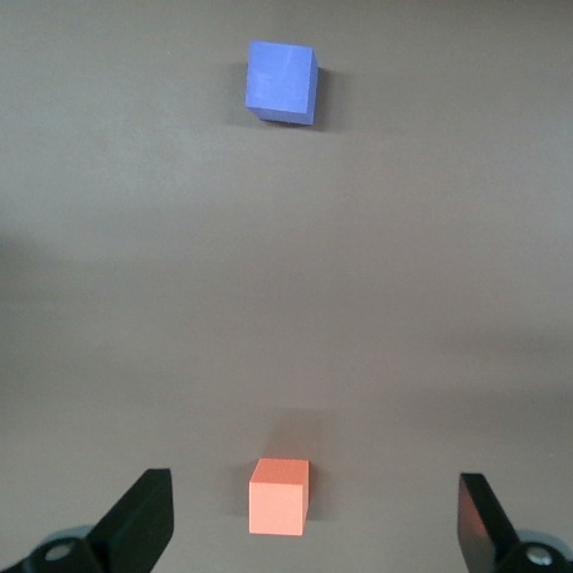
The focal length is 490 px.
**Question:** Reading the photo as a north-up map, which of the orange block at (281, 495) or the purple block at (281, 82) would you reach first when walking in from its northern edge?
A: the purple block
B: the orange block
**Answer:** A

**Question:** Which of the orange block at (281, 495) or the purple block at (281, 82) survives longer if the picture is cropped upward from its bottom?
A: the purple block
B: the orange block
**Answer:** A

